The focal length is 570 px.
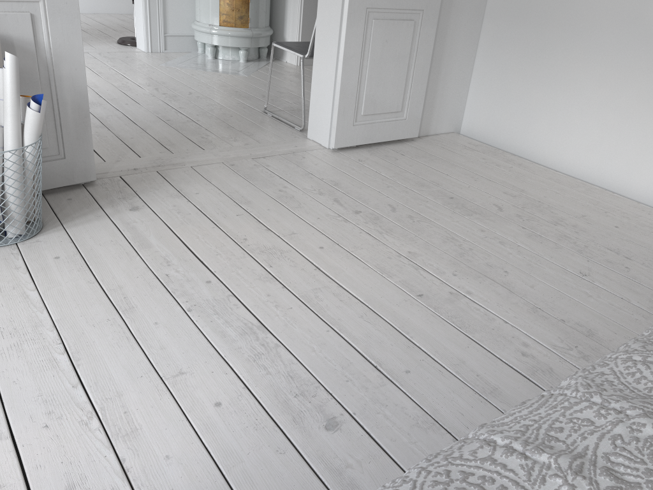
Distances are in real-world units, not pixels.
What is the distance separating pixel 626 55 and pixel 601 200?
753mm

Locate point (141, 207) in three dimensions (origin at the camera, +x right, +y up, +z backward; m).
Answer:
(-0.77, 0.15, -2.35)

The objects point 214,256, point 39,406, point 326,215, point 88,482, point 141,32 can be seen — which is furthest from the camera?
point 141,32

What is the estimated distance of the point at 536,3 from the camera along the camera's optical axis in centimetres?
327

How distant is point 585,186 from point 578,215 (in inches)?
18.5

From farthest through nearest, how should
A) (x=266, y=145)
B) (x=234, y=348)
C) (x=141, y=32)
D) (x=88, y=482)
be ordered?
(x=141, y=32) > (x=266, y=145) > (x=234, y=348) > (x=88, y=482)

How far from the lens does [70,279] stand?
5.99 feet

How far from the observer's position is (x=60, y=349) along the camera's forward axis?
1.52 meters

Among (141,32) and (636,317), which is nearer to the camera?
(636,317)

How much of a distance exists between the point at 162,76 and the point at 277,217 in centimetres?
272

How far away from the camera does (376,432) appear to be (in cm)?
136

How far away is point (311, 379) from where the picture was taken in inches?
59.3

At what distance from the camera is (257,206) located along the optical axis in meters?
2.47

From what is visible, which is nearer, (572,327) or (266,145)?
(572,327)

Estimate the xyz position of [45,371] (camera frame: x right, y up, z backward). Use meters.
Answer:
(-0.72, -0.33, -1.44)

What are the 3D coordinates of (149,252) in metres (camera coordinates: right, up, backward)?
(-0.64, -0.03, -2.03)

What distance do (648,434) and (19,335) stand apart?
153 centimetres

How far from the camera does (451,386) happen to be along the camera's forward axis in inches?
60.5

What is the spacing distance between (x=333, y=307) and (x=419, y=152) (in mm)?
1799

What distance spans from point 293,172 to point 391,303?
1.22 m

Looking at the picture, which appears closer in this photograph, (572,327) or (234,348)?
(234,348)

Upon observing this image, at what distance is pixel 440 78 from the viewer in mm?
3577

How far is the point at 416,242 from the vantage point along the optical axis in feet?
7.54
